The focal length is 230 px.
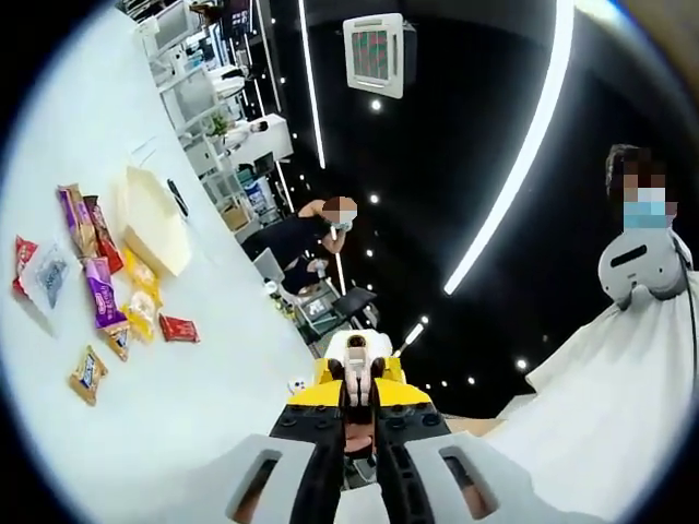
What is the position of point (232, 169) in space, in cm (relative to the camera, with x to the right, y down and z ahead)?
(-159.1, -133.7, 249.6)

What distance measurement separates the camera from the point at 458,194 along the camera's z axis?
2.30 metres

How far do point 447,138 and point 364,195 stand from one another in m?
2.07

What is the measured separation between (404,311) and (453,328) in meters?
1.32

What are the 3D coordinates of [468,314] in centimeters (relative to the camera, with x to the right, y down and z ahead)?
(171.3, 64.2, 313.9)

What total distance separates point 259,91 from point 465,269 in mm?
5938

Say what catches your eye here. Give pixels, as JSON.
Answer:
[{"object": "snack packets", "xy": [104, 286]}, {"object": "cream container", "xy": [147, 218]}]

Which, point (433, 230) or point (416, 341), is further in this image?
point (416, 341)

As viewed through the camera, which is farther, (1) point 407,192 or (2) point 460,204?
(1) point 407,192

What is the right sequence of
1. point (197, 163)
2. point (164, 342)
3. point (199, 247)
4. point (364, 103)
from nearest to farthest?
point (164, 342)
point (199, 247)
point (197, 163)
point (364, 103)

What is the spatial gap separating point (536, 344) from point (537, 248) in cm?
133.9

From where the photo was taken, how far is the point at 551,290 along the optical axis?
5.740 feet

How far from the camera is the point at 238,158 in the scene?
3.69m

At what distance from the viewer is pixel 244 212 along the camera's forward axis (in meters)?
3.67

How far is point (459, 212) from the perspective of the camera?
7.950 ft

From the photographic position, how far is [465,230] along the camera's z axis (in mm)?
2482

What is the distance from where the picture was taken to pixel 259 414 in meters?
0.33

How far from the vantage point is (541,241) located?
1647mm
